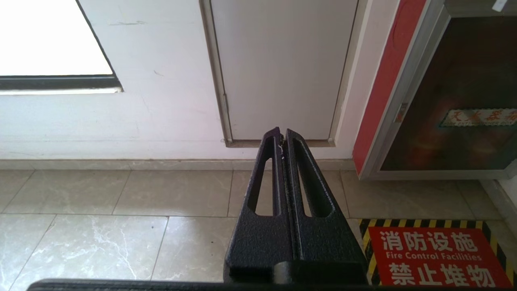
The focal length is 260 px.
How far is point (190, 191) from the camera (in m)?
1.41
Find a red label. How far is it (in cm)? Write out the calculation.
Position in the image: (429, 257)
Edges: (375, 256), (496, 258)
Span in pixels = sqrt((496 - 375)^2 + (258 - 256)^2) = 121 px
Actual span ≈ 50.0 cm
Distance from the camera = focal length * actual span / span in pixels = 260 * 50.0 / 121 = 107.4 cm
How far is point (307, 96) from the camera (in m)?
1.17
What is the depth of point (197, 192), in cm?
140.1
